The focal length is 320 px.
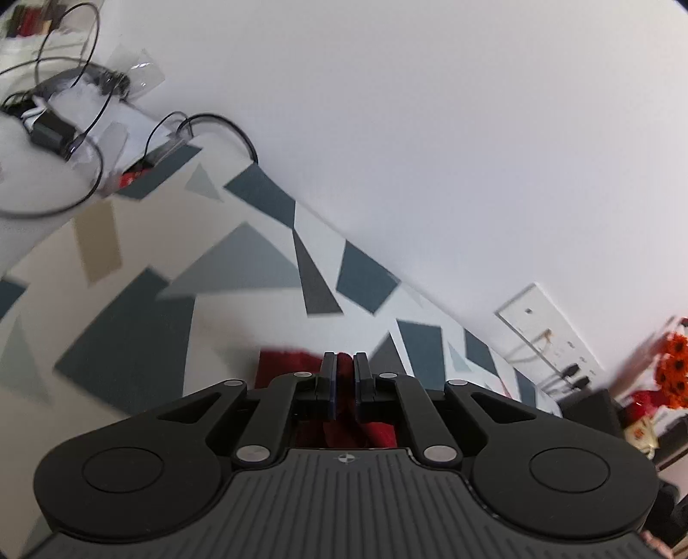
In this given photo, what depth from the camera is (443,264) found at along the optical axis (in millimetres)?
493

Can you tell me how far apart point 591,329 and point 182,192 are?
0.75 meters

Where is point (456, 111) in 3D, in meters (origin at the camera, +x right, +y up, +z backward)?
(0.142, 0.222, -0.348)

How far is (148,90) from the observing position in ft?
1.16

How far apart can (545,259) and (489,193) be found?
15.8 cm

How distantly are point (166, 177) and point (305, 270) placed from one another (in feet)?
0.67

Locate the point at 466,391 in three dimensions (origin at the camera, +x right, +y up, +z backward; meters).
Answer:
(0.037, -0.032, -0.089)

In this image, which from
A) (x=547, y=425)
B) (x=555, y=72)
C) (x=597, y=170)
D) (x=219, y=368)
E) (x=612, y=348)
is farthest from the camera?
(x=612, y=348)

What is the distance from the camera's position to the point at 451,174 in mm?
403

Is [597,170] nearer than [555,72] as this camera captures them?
No

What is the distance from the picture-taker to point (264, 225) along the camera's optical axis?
1.249 ft

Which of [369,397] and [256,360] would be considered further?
[256,360]

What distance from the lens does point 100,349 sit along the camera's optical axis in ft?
0.60

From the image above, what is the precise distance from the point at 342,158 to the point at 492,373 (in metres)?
0.44

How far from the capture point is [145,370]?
0.657 ft

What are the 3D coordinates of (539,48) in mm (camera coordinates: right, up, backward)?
(249, 303, -268)

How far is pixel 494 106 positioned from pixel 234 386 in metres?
0.42

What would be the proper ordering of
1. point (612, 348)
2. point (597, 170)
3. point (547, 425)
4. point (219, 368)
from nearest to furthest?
point (547, 425), point (219, 368), point (597, 170), point (612, 348)

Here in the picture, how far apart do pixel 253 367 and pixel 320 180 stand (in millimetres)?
284

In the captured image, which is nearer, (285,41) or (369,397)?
(369,397)

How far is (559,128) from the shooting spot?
1.076ft

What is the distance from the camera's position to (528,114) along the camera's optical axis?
0.33 metres

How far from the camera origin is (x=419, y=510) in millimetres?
44
